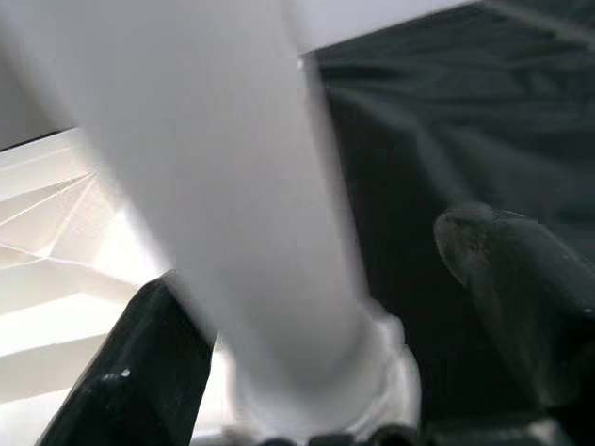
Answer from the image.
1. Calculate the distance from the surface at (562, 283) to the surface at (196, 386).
about 6.8 cm
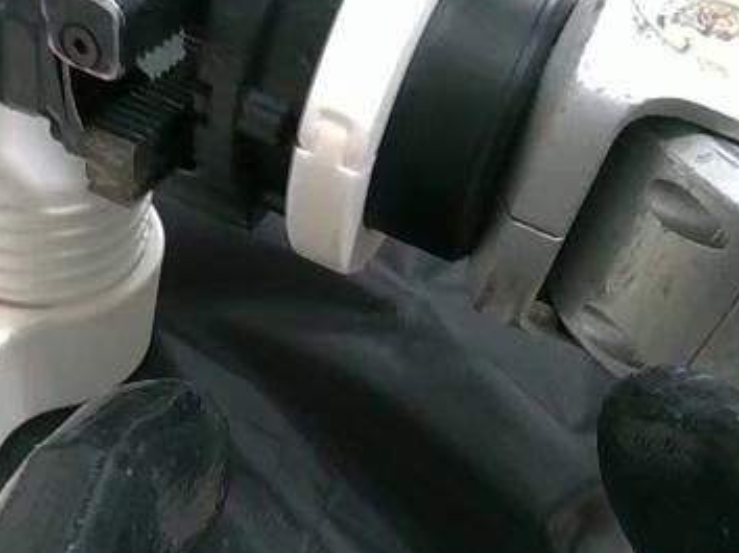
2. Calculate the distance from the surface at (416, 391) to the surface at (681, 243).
about 12.1 cm
